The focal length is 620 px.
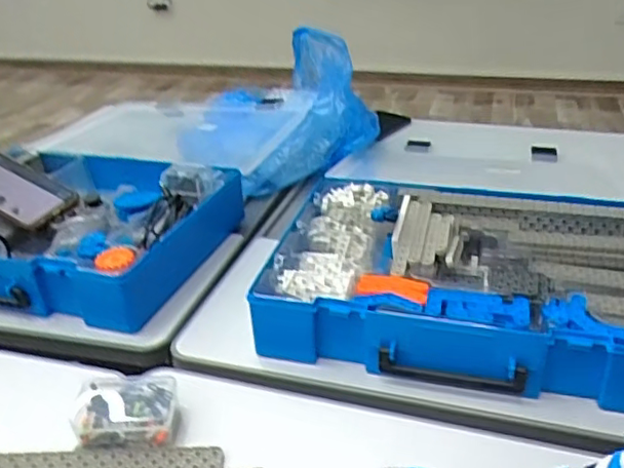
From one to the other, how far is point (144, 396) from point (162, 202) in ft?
0.917

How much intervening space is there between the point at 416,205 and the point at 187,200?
261mm

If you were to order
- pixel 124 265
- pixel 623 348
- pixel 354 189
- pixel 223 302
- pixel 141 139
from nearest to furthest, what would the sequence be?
pixel 623 348 < pixel 124 265 < pixel 354 189 < pixel 223 302 < pixel 141 139

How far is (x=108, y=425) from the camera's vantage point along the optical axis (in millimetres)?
469

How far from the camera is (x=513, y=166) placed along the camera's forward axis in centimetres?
88.1

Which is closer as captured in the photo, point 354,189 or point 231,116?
point 354,189

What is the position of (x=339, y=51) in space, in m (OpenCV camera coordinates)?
(0.044, -0.295, 1.011)

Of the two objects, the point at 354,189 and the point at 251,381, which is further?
the point at 354,189

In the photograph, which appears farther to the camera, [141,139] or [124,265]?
[141,139]

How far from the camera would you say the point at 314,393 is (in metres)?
0.529

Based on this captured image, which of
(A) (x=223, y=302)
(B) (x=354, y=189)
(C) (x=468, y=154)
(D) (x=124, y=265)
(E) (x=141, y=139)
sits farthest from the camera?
(E) (x=141, y=139)

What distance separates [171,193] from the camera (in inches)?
28.37

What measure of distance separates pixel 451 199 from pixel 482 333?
0.231 m

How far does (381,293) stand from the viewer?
1.780 feet

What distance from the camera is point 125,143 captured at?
1.143 m

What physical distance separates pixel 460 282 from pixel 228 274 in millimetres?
331

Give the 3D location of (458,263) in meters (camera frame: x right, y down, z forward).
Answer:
(0.139, 0.028, 0.590)

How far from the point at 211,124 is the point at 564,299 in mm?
654

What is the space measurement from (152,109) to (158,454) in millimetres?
784

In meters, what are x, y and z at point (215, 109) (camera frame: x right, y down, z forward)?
(-0.162, -0.209, 1.052)

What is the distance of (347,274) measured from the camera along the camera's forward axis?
0.576m

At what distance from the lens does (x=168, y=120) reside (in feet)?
3.678

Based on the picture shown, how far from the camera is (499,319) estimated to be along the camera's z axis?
1.666ft
